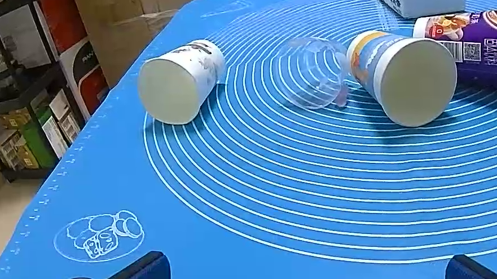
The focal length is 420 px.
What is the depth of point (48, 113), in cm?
104.3
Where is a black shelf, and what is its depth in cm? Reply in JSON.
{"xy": [17, 82], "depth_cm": 91.6}
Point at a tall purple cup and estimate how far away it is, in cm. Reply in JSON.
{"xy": [496, 49], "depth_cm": 30.9}
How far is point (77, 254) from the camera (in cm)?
27.0
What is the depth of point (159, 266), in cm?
12.5
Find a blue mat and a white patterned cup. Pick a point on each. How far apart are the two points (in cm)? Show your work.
Blue mat: at (310, 217), depth ≈ 27.0 cm
White patterned cup: at (181, 82), depth ≈ 35.9 cm
Offset across the image ≈ 15.5 cm
Depth offset = 35.9 - 27.0 = 8.9 cm
Total distance = √(offset across the image² + depth offset²) = √(15.5² + 8.9²) = 17.9 cm
